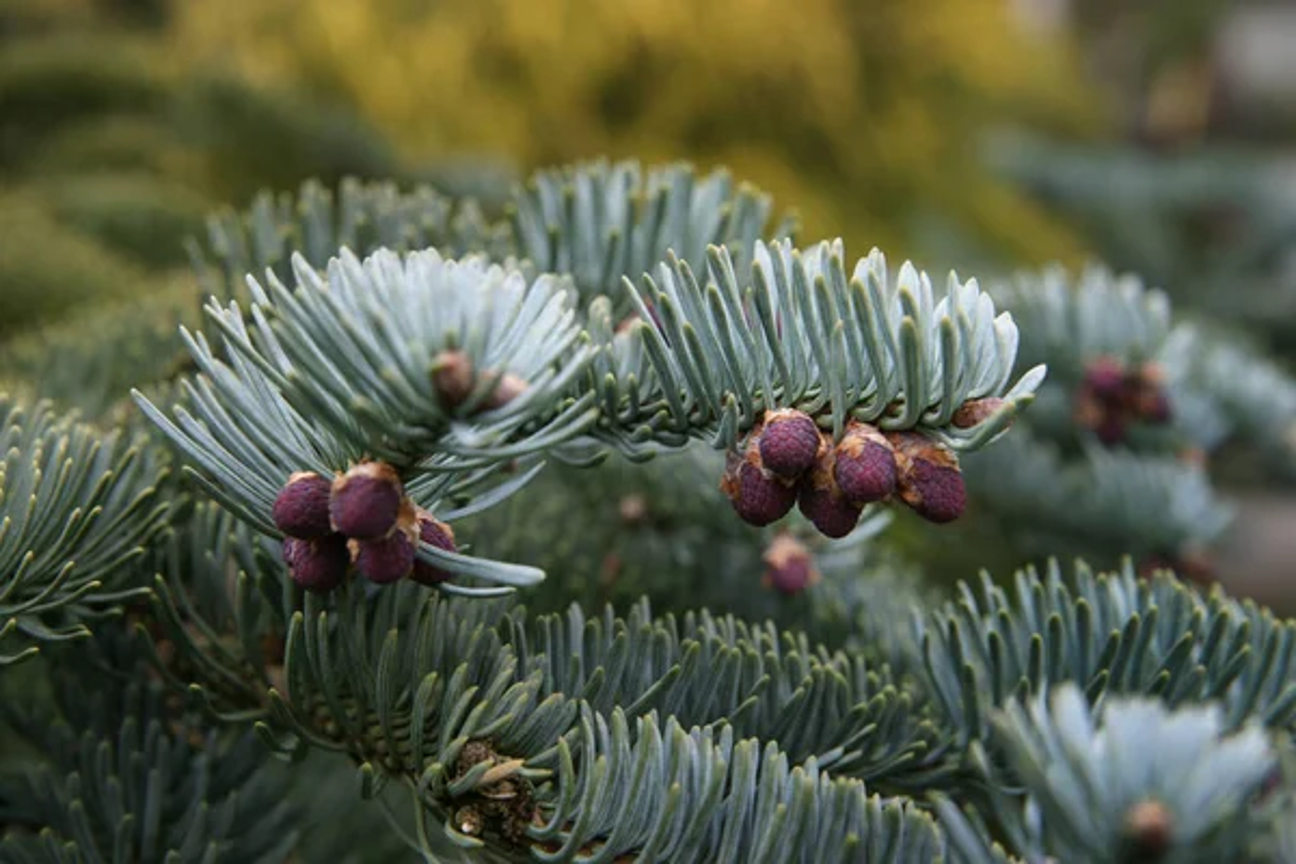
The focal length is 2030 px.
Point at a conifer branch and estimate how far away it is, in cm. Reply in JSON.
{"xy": [633, 221], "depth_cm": 32.1}
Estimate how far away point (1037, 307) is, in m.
0.396
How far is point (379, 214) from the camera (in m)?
0.330
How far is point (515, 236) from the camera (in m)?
0.333
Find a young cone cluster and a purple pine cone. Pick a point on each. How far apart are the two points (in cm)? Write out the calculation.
Young cone cluster: pixel (843, 471), depth ≈ 23.8 cm
Purple pine cone: pixel (929, 478), depth ≈ 24.2 cm
Gap in the image plane ≈ 1.1 cm
Depth gap = 24.2 − 23.8 = 0.4 cm
Distance = √(gap in the image plane² + depth gap²) = √(1.1² + 0.4²) = 1.2 cm
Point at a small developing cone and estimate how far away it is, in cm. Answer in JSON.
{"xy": [826, 497], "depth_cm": 24.4}
